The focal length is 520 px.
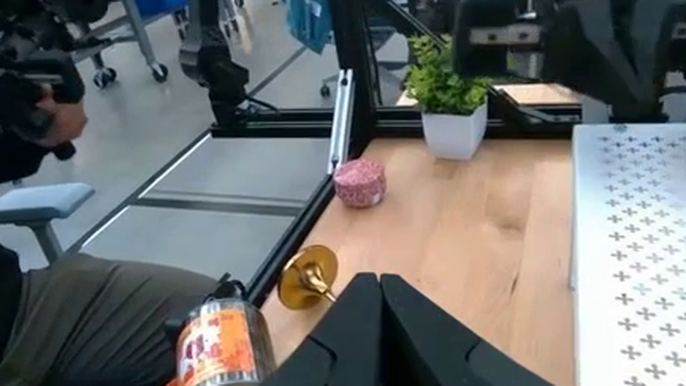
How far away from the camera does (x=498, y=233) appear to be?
53.4cm

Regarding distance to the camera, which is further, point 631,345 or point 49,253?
point 49,253

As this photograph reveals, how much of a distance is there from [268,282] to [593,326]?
1.185 feet

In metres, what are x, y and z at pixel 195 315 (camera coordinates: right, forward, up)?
(-0.118, 0.406, -0.098)

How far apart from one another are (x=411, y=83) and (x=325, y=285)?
0.29 metres

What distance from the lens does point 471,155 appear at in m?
0.67

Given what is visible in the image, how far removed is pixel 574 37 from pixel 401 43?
384 millimetres

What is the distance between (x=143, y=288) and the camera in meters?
0.92

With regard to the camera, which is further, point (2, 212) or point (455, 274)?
point (2, 212)

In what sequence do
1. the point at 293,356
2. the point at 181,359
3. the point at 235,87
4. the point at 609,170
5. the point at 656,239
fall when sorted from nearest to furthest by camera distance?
the point at 293,356, the point at 656,239, the point at 609,170, the point at 181,359, the point at 235,87

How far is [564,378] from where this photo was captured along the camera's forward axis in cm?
37.5

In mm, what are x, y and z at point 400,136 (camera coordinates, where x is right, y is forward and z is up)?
(83, 759, 82)

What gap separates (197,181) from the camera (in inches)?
101.09

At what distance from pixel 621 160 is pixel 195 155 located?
2.69 meters

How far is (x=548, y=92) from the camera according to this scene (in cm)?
77.8

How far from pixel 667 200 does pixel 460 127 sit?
0.36m

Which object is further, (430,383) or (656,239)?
(656,239)

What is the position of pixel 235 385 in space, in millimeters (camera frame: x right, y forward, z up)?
(-72, 335, -128)

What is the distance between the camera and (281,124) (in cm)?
83.6

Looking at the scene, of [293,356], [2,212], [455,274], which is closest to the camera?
[293,356]

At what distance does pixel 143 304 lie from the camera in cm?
90.4

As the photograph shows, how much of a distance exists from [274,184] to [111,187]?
925 mm

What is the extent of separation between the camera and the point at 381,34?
0.70 metres
